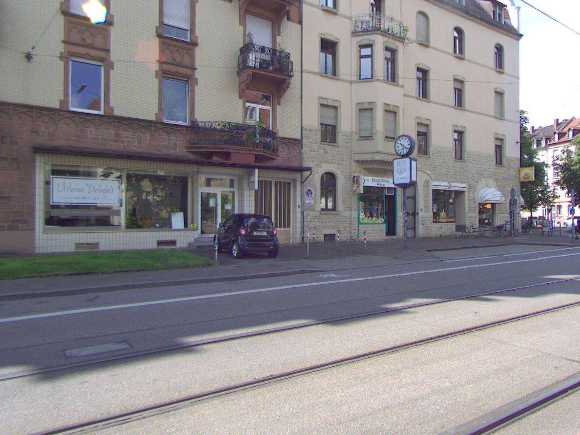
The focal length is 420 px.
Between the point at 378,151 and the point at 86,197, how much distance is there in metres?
14.6

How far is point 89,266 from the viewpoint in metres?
10.8

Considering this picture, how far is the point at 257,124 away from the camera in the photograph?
64.7 ft

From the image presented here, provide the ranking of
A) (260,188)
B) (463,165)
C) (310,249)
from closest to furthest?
(310,249), (260,188), (463,165)

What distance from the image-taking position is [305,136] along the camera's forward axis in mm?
21356

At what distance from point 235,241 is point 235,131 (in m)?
6.52

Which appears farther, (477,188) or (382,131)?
(477,188)

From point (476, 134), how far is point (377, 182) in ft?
35.8

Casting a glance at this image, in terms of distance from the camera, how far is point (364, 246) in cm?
1884

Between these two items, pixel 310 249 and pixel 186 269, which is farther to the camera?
pixel 310 249

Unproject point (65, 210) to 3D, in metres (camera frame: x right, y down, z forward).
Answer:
(-8.20, -0.25, 15.36)

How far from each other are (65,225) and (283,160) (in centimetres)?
998

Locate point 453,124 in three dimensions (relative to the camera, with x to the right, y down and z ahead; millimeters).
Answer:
(11128, -6080, 28247)

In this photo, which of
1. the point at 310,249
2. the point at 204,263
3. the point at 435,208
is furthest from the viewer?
the point at 435,208

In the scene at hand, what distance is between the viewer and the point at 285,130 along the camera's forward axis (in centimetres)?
2072

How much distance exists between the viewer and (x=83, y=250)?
13491 mm

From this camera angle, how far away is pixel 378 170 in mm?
24102

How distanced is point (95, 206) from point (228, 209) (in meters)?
6.53

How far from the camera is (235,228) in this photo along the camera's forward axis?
14528 mm

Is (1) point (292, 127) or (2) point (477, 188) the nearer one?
(1) point (292, 127)

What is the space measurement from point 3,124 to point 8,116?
30 centimetres

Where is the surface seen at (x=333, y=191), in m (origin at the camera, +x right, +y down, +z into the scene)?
(2.40, -1.33, 22.63)

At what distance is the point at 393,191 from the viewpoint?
2482 cm
